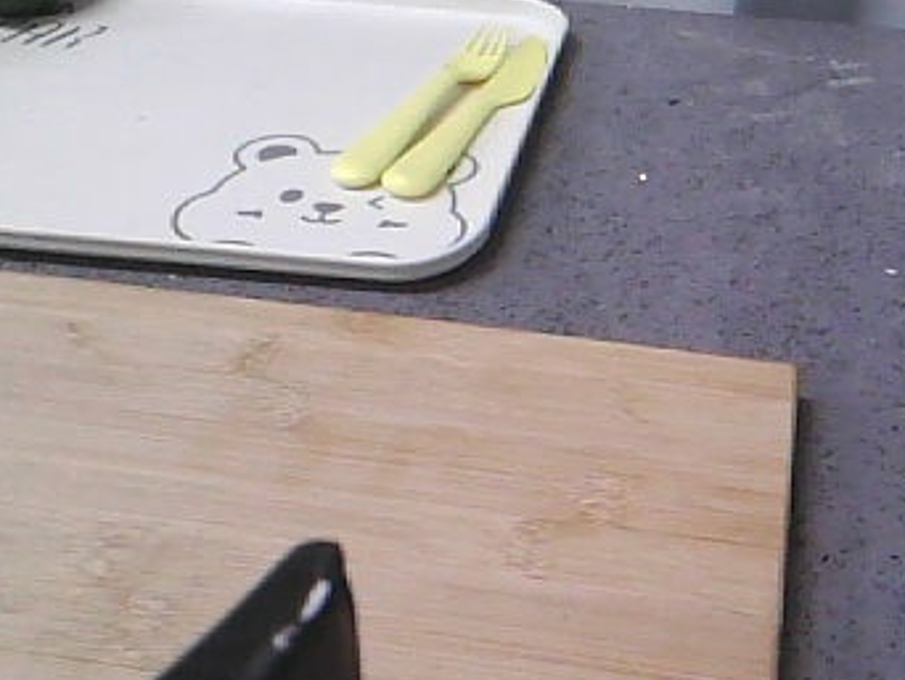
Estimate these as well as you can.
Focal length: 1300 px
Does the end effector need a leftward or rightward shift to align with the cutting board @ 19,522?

Left.

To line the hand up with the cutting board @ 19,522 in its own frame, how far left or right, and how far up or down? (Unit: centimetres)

Left by 16.6 cm, then down by 11.8 cm.

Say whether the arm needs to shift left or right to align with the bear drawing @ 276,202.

Left.

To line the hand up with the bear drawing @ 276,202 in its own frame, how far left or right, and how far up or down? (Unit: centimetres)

Left by 14.4 cm, then down by 8.9 cm.

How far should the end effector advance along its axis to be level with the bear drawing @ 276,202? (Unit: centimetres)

40.1 cm.

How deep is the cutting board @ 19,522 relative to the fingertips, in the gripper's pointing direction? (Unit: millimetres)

209 mm.

